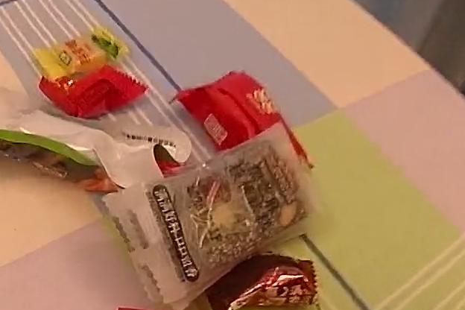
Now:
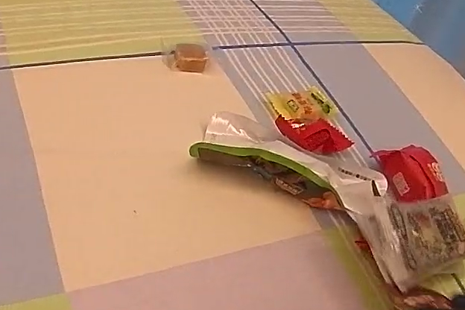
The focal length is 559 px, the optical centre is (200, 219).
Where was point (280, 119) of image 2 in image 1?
[44, 81]
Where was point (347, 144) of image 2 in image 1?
[139, 91]
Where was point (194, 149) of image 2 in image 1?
out of view
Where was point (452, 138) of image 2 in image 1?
[298, 49]
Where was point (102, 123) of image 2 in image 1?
out of view
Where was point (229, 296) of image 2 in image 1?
out of view
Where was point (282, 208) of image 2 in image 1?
[46, 199]
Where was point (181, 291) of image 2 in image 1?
out of view
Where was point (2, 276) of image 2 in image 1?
out of view
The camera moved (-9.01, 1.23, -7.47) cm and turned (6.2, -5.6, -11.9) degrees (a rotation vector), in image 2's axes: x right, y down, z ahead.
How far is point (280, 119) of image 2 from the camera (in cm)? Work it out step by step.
Same point in image 1: (44, 81)
Lens distortion: too large to triangulate
Estimated depth ≈ 35.0 cm
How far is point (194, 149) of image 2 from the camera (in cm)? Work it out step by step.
Same point in image 1: out of view, so can't triangulate
Estimated depth ≈ 31.9 cm
